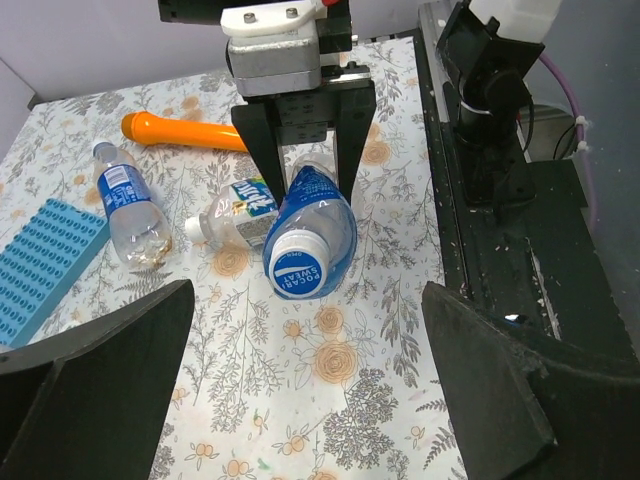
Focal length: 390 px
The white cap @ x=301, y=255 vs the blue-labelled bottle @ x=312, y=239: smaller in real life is the white cap.
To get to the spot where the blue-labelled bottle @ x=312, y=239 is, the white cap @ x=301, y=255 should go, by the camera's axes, 0.5 centimeters to the right, 0.8 centimeters up and 0.8 centimeters forward.
